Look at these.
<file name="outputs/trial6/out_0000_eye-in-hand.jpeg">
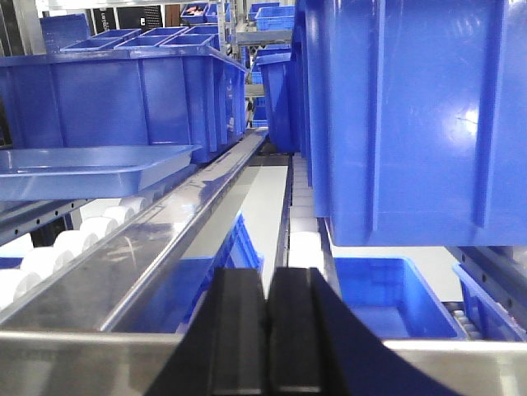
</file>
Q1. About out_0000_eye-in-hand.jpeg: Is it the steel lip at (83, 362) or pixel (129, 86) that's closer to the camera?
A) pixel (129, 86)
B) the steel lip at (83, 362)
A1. B)

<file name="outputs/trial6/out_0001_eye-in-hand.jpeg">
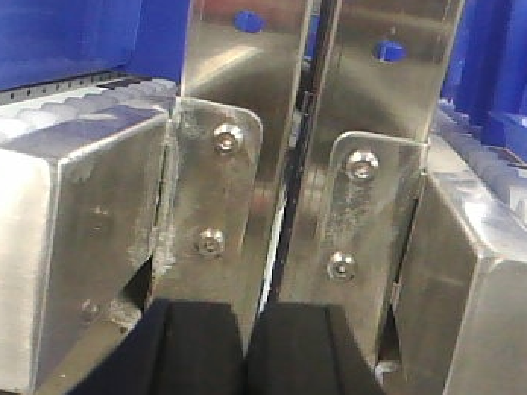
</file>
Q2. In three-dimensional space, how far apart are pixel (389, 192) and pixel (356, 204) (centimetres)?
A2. 1.5 cm

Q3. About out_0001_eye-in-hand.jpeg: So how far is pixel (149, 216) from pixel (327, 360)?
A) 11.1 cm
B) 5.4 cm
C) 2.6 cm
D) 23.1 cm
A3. D)

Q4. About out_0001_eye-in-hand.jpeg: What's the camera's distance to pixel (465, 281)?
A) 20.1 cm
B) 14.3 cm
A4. A)

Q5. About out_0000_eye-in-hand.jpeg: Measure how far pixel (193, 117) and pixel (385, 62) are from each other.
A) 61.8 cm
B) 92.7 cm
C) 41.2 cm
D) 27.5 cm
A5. C)

